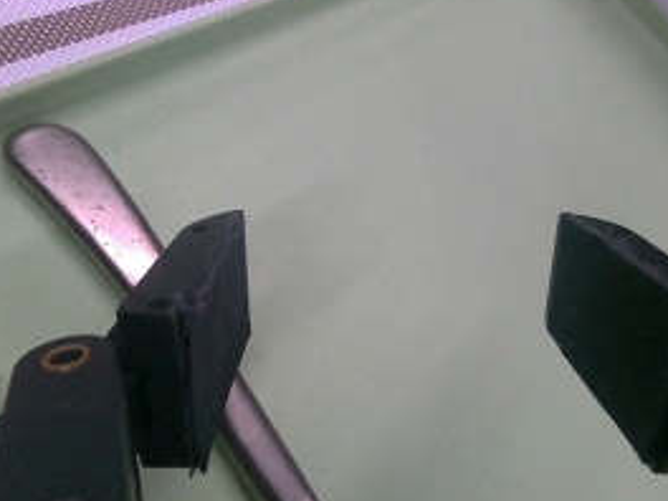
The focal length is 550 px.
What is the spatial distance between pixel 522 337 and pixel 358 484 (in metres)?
0.075

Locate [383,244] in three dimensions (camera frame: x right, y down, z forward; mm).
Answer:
(15, -2, 168)

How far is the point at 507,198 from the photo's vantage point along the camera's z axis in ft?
0.661

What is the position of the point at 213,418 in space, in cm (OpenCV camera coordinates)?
(-1.8, 2.5, 8.1)

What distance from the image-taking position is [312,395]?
13.8 centimetres

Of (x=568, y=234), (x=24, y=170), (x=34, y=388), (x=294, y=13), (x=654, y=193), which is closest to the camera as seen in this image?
(x=34, y=388)

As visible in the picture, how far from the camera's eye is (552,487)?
0.156 meters

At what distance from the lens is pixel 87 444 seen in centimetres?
5.3

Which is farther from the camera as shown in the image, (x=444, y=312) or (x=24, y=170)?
(x=444, y=312)

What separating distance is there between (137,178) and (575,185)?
17.1 cm

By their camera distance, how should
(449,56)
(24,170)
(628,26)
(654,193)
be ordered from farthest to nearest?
(628,26) > (654,193) > (449,56) > (24,170)

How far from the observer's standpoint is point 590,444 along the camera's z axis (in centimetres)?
16.9

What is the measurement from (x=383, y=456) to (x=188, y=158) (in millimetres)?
94

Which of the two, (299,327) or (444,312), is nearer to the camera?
(299,327)

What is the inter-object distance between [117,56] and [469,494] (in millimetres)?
147

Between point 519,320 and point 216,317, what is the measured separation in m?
0.126

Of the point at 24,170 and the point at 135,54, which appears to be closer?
the point at 24,170

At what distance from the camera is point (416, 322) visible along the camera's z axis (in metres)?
0.161

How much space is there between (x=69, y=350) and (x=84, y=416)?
0.048 ft

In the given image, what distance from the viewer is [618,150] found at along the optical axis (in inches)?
9.86

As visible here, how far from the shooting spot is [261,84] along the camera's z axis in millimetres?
174

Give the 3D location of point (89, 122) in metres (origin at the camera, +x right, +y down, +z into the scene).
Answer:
(-0.063, -0.033, 0.143)

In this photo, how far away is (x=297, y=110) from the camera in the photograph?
0.576 ft
